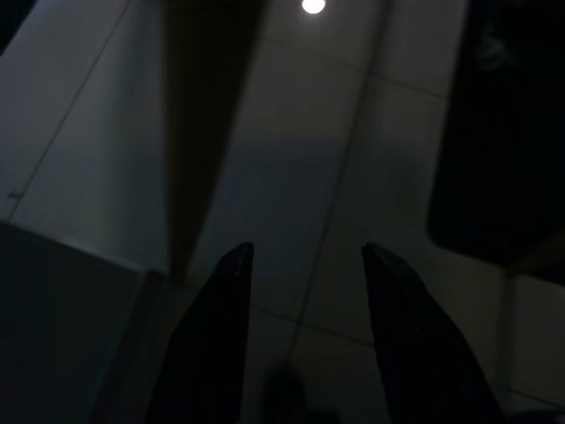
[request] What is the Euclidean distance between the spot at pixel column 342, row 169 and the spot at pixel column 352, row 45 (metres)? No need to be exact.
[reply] 0.33 metres.
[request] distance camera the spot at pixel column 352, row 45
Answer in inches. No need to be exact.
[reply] 34 inches.
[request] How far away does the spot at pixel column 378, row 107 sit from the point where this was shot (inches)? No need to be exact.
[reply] 32 inches.
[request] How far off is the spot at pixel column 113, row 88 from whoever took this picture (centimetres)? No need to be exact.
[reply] 79 centimetres.
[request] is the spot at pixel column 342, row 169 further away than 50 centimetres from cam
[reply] Yep.
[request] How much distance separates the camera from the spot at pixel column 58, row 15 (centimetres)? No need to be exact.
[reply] 83 centimetres.
